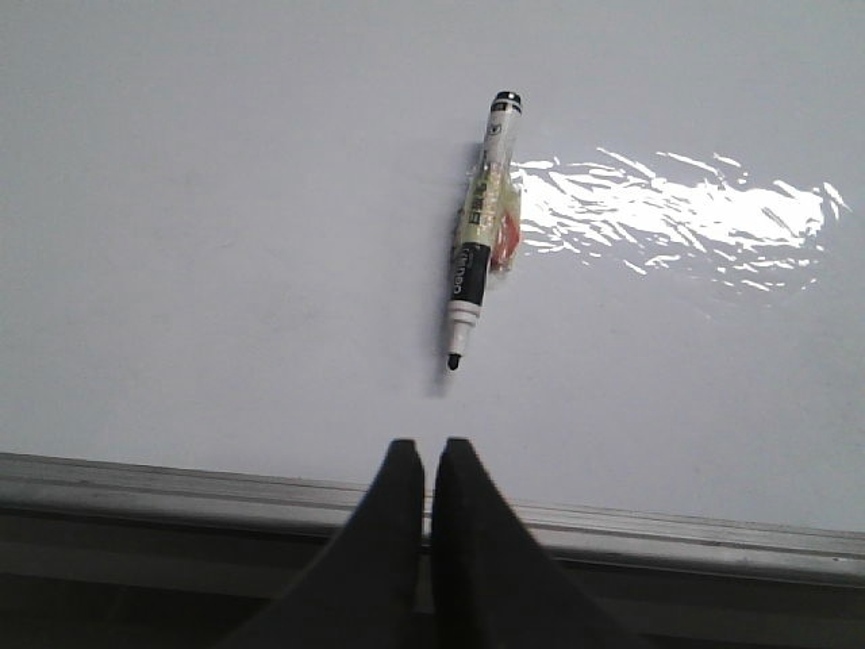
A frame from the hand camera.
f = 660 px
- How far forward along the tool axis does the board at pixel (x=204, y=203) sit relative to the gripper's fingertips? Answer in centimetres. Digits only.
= 22.3
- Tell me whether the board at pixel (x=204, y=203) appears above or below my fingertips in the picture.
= above
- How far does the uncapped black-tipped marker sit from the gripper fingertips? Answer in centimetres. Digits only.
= 19.5
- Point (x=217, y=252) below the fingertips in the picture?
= no
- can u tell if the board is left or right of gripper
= left
